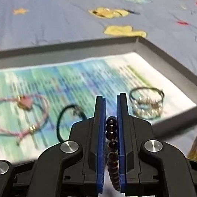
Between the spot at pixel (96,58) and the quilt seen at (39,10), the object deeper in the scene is the quilt seen at (39,10).
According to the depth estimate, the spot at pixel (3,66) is thirty-one centimetres from the camera.
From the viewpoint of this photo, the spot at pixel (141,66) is thirty-seven centimetres away.
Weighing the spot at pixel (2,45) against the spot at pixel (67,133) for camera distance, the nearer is the spot at pixel (67,133).
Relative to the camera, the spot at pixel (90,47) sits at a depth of thirty-six centimetres.
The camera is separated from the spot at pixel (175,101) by thirty-one centimetres.
